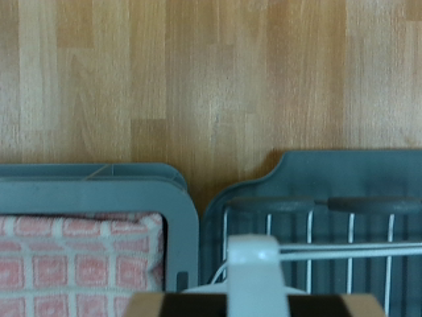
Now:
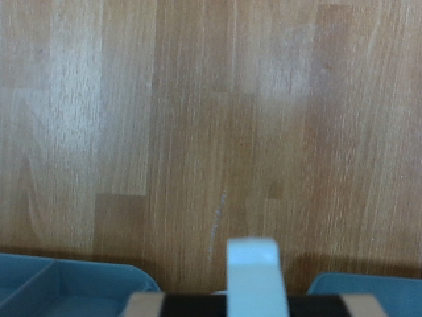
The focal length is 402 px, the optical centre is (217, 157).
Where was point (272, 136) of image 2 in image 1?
[246, 72]
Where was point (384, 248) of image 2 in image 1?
[321, 139]
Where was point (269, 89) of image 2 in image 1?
[242, 40]
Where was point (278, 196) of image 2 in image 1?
[254, 111]
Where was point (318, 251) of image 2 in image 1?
[281, 146]
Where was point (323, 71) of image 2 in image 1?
[275, 28]
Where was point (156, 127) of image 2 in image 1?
[169, 70]
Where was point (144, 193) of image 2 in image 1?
[164, 117]
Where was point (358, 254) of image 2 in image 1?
[306, 145]
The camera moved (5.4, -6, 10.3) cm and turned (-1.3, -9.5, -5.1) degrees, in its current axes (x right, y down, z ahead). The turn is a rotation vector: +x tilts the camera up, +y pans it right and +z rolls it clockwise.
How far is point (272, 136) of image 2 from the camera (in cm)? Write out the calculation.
Same point in image 1: (246, 72)
Lens distortion: small
With the camera's turn undone = (246, 72) rotated by (1.3, 9.5, 5.1) degrees = (323, 66)
Parallax in y = 66 − 136 = -70 px
Pixels from centre = 66 − 157 = -91 px
Depth = (focal length × move down − pixels from centre × move ahead) ÷ parallax = (402 × (-6) − (-91) × 10.3) ÷ (-70) = (-2412 − (-937.3)) ÷ (-70) = -1474.7 ÷ (-70) = 21.1 cm
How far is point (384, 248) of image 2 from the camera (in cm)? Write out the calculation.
Same point in image 1: (321, 139)
Lens distortion: small
With the camera's turn undone = (321, 139) rotated by (1.3, 9.5, 5.1) degrees = (398, 141)
Parallax in y = 141 − 248 = -107 px
Pixels from centre = 141 − 157 = -16 px
Depth = (focal length × move down − pixels from centre × move ahead) ÷ parallax = (402 × (-6) − (-16) × 10.3) ÷ (-107) = (-2412 − (-164.8)) ÷ (-107) = -2247.2 ÷ (-107) = 21.0 cm
